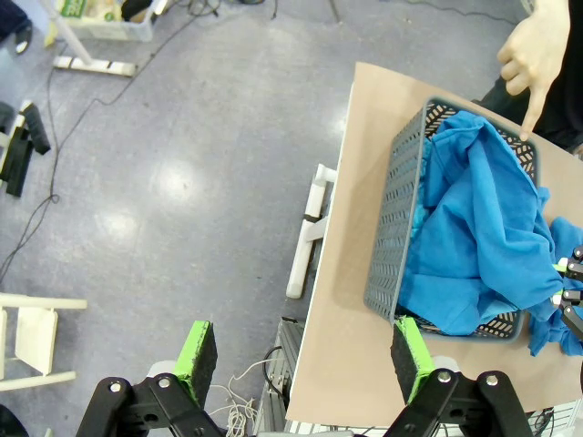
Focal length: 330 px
From this vantage point, how far off is the basket at x=391, y=228? Answer in millimeters. Digits only. 419
Could you work out the distance between the grey floor at x=182, y=182 and the blue shirt at x=475, y=228? Answer in millimeters. Digits only. 1176
Guess how far the surface at x=544, y=243 is from the lens. Answer in millimeters. Digits only. 301
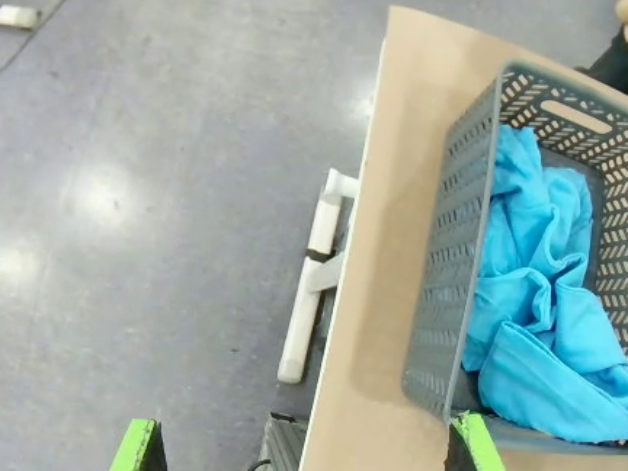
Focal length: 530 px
From this vantage point, how far off is the basket at x=448, y=243? Answer in millimeters. Digits only. 436
Could you work out the distance between the surface at x=133, y=10 and the basket at x=448, y=243? Answer in millimeters. Digits only. 1297
Guess how far the surface at x=353, y=447 is from the lens. Answer in millimeters. Digits only. 461
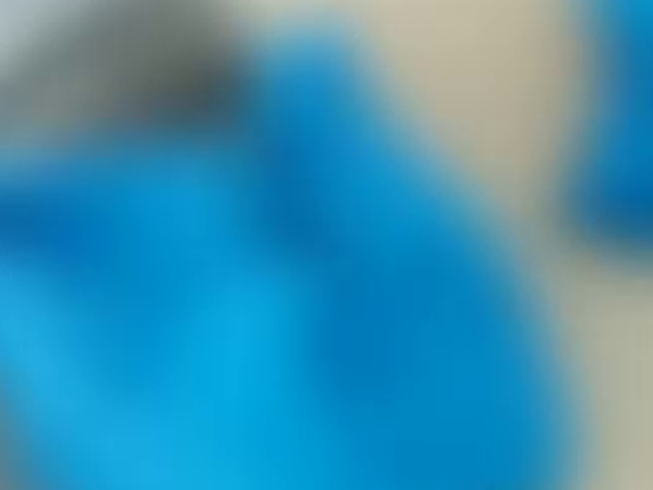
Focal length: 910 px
From this vantage point, how far off is the surface at x=513, y=207? Answer in millimeters. Digits only. 457
Could you work out the distance between the surface at x=629, y=428 and the surface at x=48, y=358? Answer in millimeters. Digits only. 281
Guess how far the surface at x=56, y=174 is from the lens. Answer in millimeters. Digits only. 321
